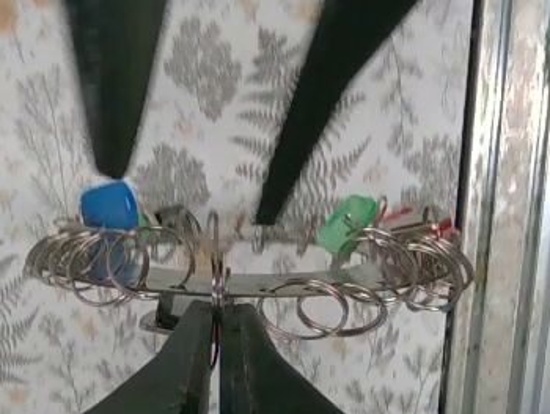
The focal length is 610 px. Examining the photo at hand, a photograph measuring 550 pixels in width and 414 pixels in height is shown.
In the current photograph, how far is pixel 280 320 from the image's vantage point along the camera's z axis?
460mm

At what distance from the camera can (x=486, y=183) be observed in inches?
16.89

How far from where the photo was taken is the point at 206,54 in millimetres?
452

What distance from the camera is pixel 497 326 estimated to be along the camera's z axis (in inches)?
17.15

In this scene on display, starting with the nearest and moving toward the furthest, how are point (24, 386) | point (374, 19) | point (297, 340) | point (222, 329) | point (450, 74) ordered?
point (374, 19) → point (222, 329) → point (450, 74) → point (297, 340) → point (24, 386)

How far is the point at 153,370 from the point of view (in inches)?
3.72

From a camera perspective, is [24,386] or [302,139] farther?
[24,386]

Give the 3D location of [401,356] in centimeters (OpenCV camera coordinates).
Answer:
(9.1, 10.9, 44.8)

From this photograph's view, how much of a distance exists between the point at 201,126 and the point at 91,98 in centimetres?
35.3

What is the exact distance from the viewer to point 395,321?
0.45 m

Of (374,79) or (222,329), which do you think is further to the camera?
(374,79)

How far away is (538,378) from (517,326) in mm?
40

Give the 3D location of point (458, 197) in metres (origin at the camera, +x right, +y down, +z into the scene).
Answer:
(0.126, -0.006, 0.436)

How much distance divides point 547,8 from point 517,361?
0.778 feet

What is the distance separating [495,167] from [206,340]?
359 mm

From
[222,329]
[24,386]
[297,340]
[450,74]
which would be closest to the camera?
[222,329]

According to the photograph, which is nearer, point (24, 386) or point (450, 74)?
point (450, 74)

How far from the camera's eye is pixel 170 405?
3.15 inches

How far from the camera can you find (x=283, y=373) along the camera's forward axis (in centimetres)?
9.4

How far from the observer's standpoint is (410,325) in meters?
0.45

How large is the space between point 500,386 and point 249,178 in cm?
23.3

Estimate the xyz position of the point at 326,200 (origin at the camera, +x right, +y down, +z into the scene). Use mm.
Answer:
(36, -4, 448)

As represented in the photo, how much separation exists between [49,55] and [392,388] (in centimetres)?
36.5
